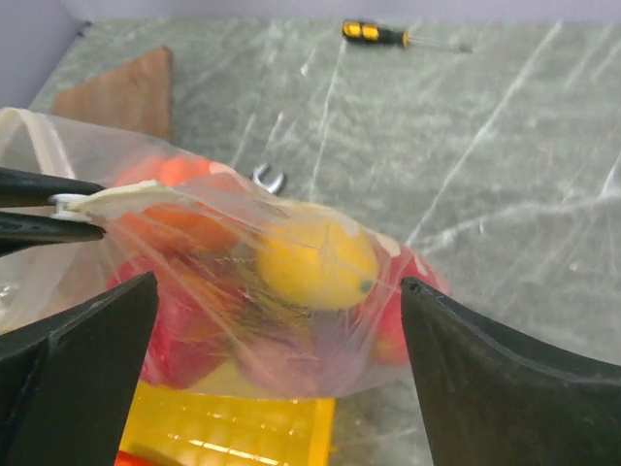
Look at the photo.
> I'm checking: the spot at <21, 300> further than 8.9 cm from the camera? Reply YES or NO.
YES
> depth of the spot at <49, 421>
(Unit: centimetres) A rough figure will do. Leave out the unit.
8
> Guess how far the spot at <546, 286> is from the lens. (Unit: centimetres) A rough figure will do. Leave out the unit.
35
